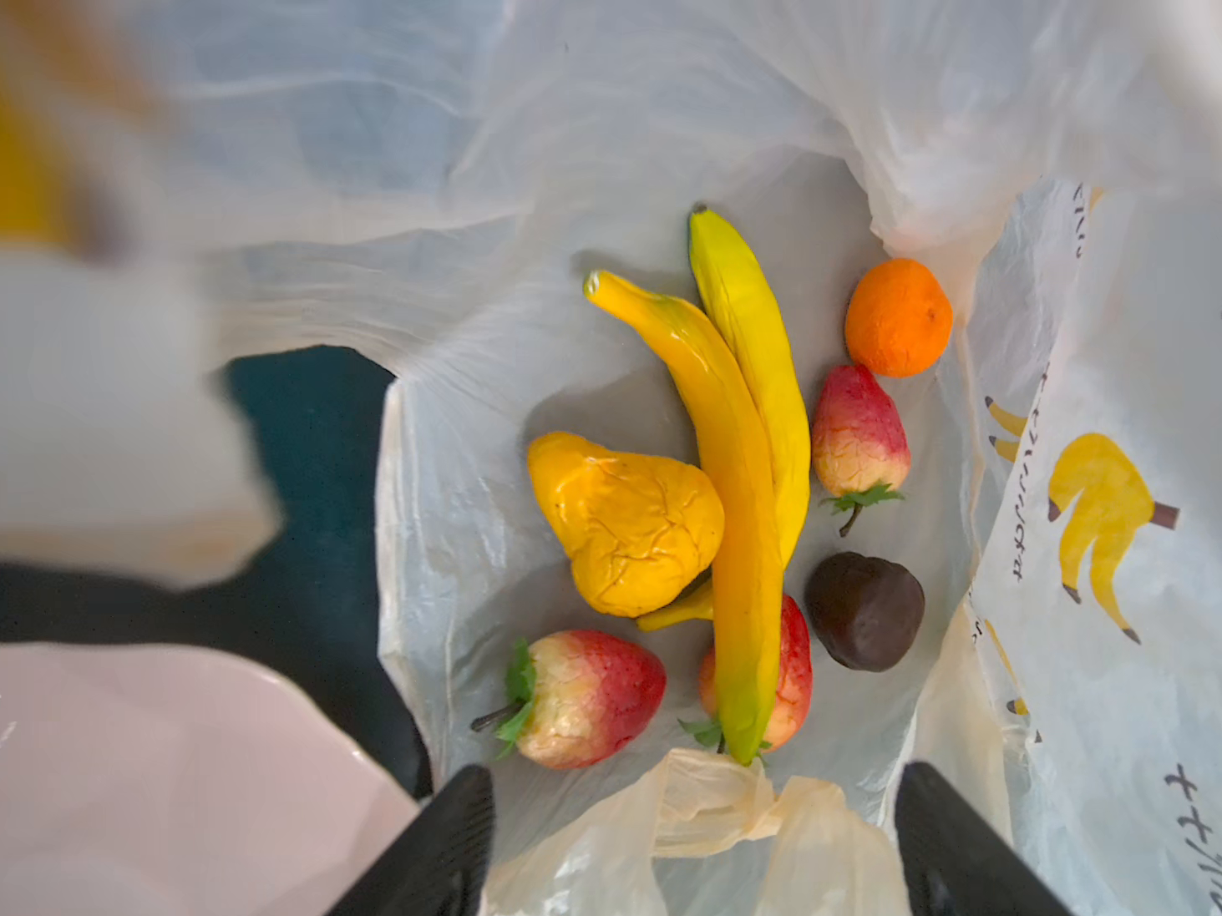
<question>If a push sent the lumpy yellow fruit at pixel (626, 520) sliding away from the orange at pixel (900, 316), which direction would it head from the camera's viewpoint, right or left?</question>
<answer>left</answer>
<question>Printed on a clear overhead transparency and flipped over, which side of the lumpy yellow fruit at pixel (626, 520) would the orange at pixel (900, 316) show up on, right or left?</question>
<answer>left</answer>
